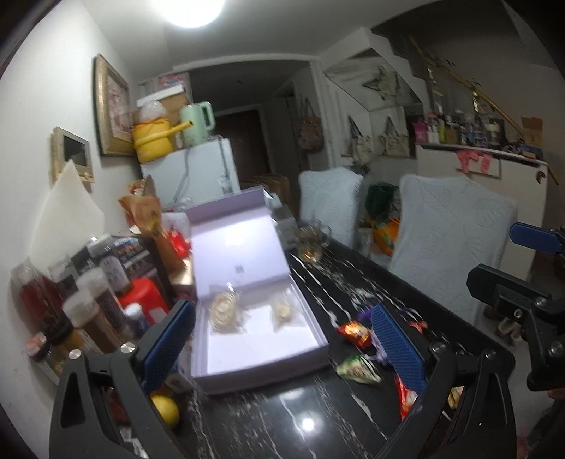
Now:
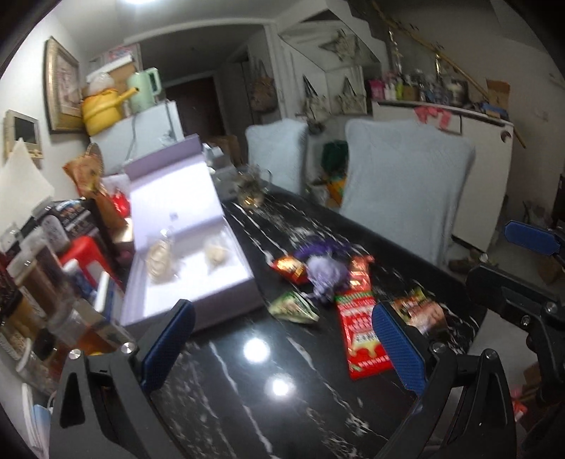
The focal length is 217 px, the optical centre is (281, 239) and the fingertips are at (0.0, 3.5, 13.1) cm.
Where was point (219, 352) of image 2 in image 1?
[288, 405]
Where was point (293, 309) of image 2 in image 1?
[359, 372]
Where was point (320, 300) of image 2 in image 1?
[381, 363]
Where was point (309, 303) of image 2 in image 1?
[372, 366]
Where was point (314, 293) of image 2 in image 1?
[377, 357]
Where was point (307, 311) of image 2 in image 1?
[371, 374]
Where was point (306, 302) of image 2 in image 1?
[370, 365]
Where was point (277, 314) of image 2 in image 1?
[344, 374]
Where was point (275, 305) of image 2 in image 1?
[342, 367]
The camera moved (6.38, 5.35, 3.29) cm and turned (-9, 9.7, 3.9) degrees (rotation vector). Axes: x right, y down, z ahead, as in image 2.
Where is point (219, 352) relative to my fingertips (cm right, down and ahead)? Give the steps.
In image 1: (288, 405)
Lens distortion: too large to triangulate
Depth by eye ≈ 25.6 cm
Right of the camera ≈ -8.3 cm
Down from the camera ≈ 15.3 cm
Offset = (right, down, depth) − fingertips = (-8.3, 15.3, 25.6) − (0.0, 3.5, 13.1) = (-8.3, 11.8, 12.5) cm
Between the fingers? no
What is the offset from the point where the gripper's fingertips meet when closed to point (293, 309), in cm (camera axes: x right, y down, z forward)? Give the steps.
In image 1: (359, 372)
Lens distortion: too large to triangulate
Depth by eye ≈ 27.6 cm
Right of the camera ≈ 1.6 cm
Down from the camera ≈ 9.3 cm
Offset = (right, down, depth) − fingertips = (1.6, 9.3, 27.6) − (0.0, 3.5, 13.1) = (1.6, 5.8, 14.5) cm
Between the fingers? no
